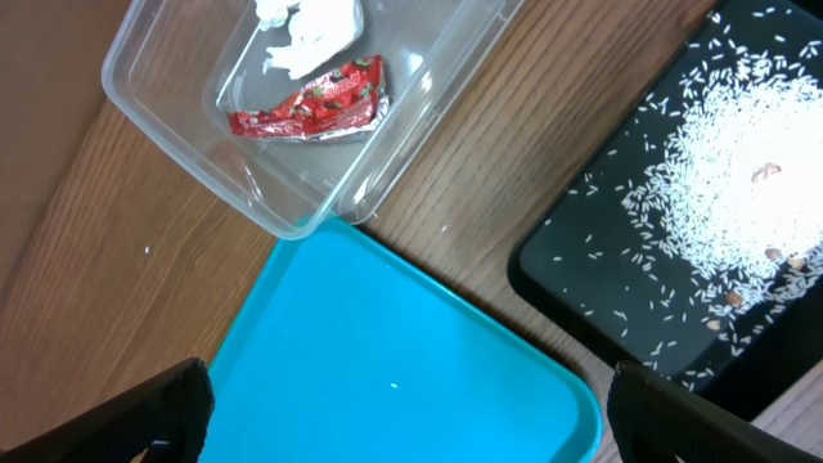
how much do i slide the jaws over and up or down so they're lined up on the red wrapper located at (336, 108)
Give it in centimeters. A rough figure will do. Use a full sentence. Pointing the fingers straight at the red wrapper located at (336, 108) calls for a shift of 6cm left and 2cm up.
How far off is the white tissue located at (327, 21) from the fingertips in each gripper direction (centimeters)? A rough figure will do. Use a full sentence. To land the fingertips on the white tissue located at (327, 21), translate the gripper 6cm left, 8cm up and 27cm forward.
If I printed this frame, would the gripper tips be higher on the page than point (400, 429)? Yes.
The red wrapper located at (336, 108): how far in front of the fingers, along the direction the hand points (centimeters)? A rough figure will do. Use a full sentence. Projected onto the approach axis, the distance from the fingertips to the red wrapper located at (336, 108) comes to 26cm.
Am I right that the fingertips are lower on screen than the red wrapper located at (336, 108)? Yes.
